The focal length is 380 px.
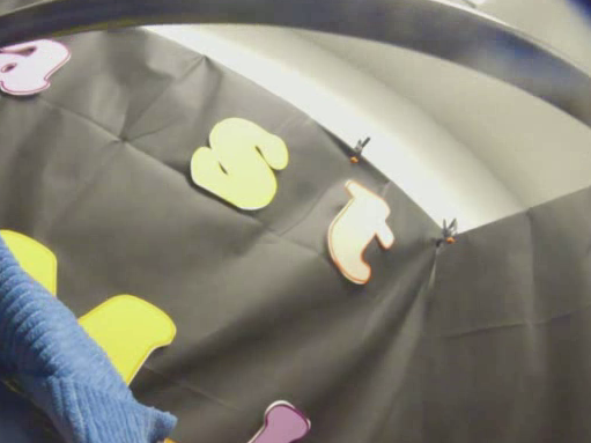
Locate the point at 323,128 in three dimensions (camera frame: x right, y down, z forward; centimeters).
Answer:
(9.7, -29.7, 104.2)

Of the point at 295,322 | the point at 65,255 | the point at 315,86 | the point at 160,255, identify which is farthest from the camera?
the point at 315,86

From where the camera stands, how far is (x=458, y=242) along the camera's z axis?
1092 millimetres

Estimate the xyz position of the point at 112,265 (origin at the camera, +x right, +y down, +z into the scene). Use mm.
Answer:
(-289, 75, 534)

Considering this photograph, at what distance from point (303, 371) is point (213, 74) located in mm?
817

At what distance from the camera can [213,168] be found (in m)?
0.73

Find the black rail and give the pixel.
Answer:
(330, 7)

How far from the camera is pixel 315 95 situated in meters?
1.61

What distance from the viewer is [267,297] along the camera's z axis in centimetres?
68.0

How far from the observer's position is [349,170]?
102.1 cm

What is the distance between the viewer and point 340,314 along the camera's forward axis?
781mm

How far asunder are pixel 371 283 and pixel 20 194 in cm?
77.8

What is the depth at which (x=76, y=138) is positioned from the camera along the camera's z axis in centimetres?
59.3

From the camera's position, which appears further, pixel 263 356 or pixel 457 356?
pixel 457 356

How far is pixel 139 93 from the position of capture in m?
0.73

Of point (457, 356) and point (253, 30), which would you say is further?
point (253, 30)

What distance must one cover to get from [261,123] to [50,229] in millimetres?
578

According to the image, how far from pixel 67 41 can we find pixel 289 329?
895 millimetres
